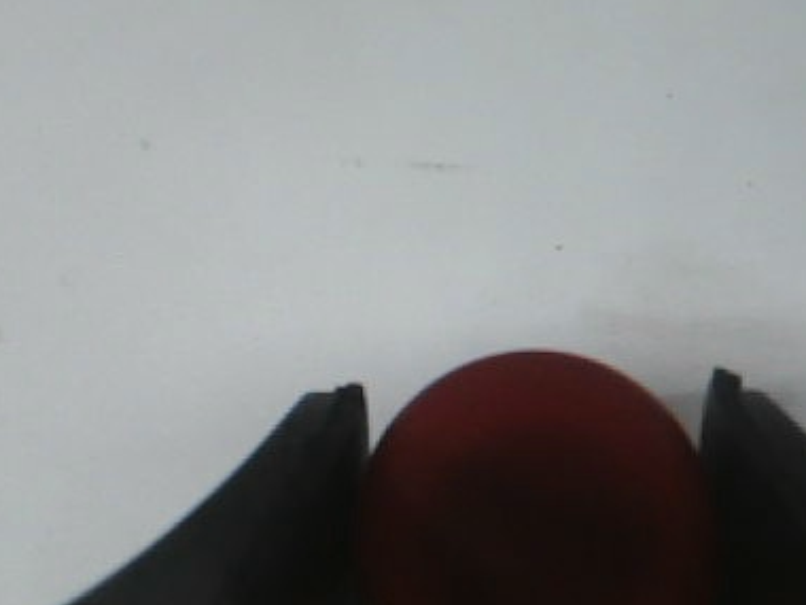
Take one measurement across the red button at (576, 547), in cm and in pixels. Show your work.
True size ≈ 3.3 cm
Opposite edges: (357, 547), (711, 547)
Size in the image = 711 - 357 = 354 px
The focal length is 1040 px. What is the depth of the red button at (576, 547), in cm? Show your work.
Distance from the camera = focal length · true size / size in the image = 1040 · 3.3 / 354 = 9.7 cm
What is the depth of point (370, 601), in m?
0.098
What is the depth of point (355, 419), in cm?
10.4
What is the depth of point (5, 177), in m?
0.182
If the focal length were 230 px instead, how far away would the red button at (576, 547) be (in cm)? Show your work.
Distance from the camera = focal length · true size / size in the image = 230 · 3.3 / 354 = 2.1 cm
